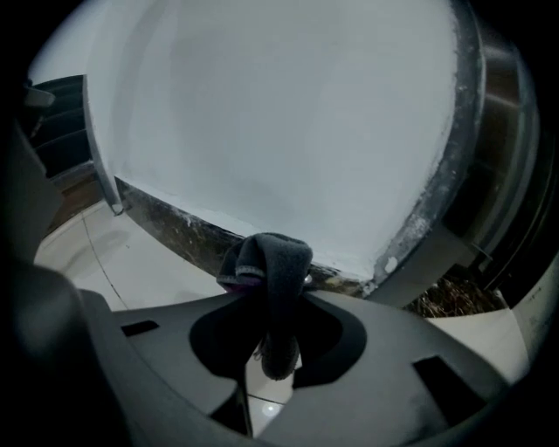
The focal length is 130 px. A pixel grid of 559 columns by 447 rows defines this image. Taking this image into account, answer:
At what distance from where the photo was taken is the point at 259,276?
84 millimetres

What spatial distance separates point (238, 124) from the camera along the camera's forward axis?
0.110 m

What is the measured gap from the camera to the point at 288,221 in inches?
5.57

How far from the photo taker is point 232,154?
0.417ft

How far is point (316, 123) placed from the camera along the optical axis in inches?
3.73

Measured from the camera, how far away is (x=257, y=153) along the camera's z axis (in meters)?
0.121

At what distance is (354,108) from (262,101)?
8.0 centimetres

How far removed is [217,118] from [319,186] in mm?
128

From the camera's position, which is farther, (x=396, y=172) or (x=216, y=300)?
(x=396, y=172)

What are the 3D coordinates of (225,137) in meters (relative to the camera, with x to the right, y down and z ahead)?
(-0.058, -0.085, 0.119)

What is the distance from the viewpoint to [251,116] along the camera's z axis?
10.4 centimetres

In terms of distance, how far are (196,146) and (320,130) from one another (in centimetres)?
13.9

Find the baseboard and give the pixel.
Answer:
(175, 230)

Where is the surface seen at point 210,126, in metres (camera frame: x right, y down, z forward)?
(-0.076, -0.100, 0.116)

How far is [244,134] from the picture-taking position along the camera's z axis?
11.4 cm

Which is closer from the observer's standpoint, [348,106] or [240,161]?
[348,106]

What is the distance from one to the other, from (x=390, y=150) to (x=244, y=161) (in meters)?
0.138
